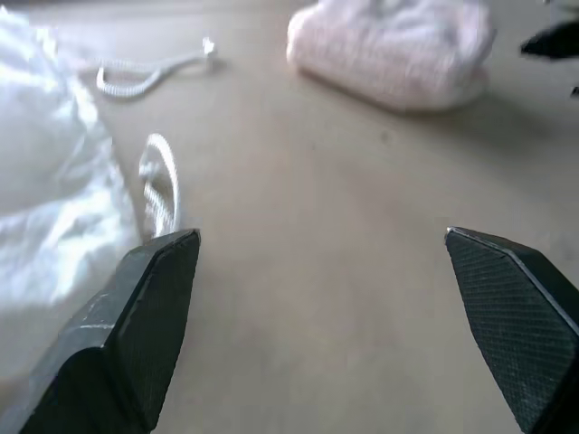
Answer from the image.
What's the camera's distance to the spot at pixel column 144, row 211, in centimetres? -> ~14.2 centimetres
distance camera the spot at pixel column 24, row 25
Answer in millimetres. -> ~213 millimetres
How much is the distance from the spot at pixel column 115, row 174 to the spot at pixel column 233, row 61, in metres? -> ~0.127 metres
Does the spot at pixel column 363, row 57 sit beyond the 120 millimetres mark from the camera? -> yes
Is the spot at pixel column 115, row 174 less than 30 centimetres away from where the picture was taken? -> yes
